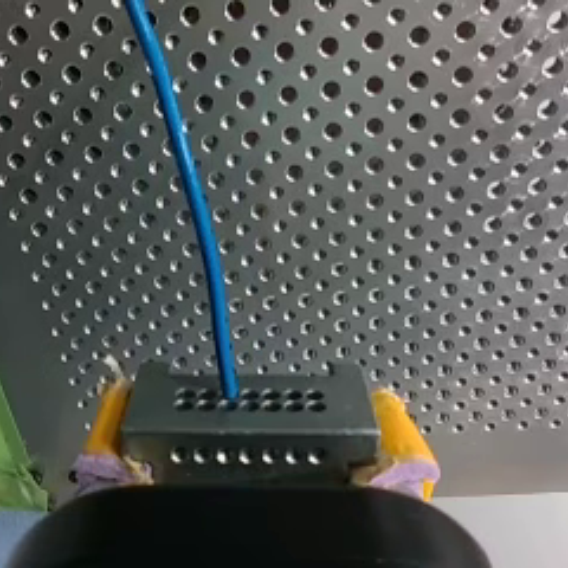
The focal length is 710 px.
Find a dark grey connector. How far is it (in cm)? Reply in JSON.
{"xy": [247, 441], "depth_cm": 12.3}
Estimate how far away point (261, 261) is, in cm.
39.2
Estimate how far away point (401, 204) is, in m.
0.37
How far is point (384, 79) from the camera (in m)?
0.33
